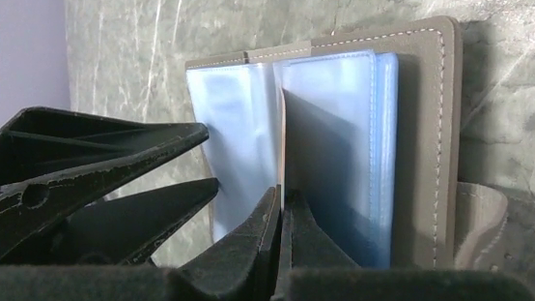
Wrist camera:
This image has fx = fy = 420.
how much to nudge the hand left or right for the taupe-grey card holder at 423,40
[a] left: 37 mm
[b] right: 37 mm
b
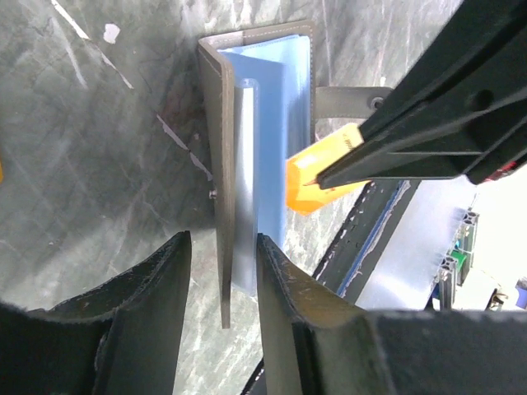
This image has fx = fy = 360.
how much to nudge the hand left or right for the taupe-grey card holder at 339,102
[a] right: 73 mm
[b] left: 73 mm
a
